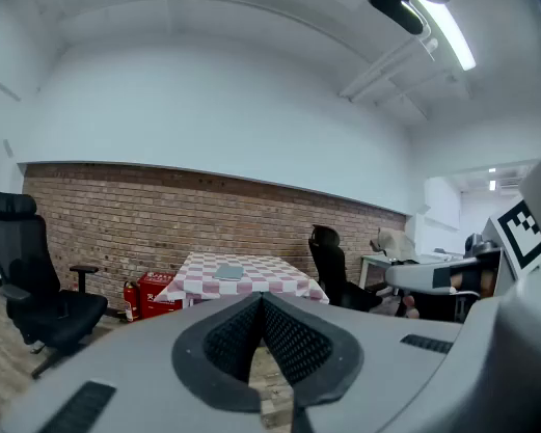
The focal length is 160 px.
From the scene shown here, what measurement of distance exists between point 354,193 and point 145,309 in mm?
2322

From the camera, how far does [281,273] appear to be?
991 mm

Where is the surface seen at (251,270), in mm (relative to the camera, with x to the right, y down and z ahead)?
(-120, 355, 989)

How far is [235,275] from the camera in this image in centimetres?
83.6

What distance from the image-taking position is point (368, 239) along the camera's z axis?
1.979m

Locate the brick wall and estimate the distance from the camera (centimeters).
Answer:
(135, 219), 104.6 centimeters

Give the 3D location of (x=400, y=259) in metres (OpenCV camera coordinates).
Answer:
(1.039, 0.338, 1.044)

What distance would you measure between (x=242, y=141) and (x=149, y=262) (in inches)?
51.45

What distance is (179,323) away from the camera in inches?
2.58

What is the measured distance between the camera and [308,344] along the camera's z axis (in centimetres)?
6.2

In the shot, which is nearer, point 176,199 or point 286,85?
point 176,199

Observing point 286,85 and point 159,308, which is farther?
point 286,85

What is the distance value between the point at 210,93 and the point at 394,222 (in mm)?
3045

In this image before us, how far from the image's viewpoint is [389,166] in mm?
2016

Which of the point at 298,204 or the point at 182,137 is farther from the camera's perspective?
the point at 298,204

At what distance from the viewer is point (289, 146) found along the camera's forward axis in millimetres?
1398

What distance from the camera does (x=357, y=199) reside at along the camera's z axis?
1725 mm

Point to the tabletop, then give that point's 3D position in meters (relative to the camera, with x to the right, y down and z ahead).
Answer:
[231,272], at (-0.231, 0.334, 0.879)

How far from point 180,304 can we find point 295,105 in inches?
83.19
